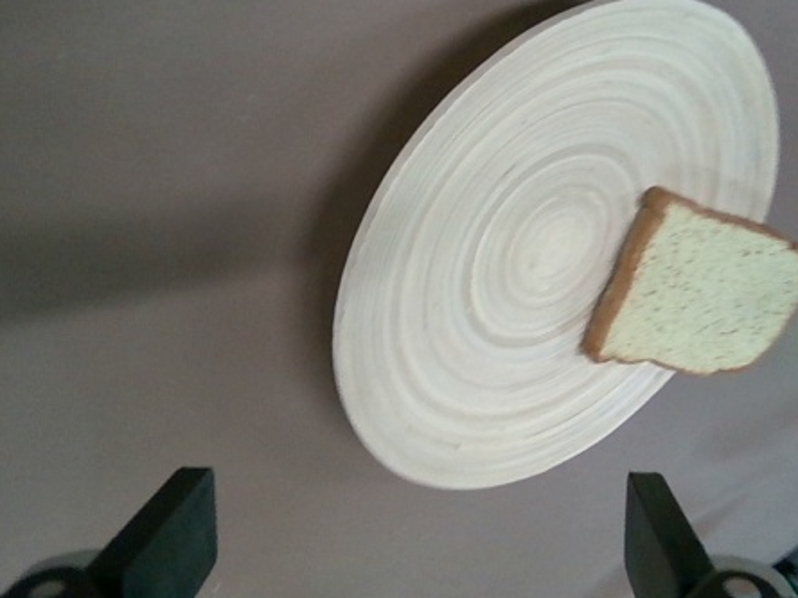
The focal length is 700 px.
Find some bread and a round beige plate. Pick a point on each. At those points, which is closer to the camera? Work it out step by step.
Bread: pixel (707, 284), depth ≈ 43.4 cm
Round beige plate: pixel (495, 223), depth ≈ 36.1 cm
Comparison: 36.1 < 43.4
Closer to the camera: round beige plate
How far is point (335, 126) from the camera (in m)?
0.299
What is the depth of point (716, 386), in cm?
61.4
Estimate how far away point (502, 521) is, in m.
0.515
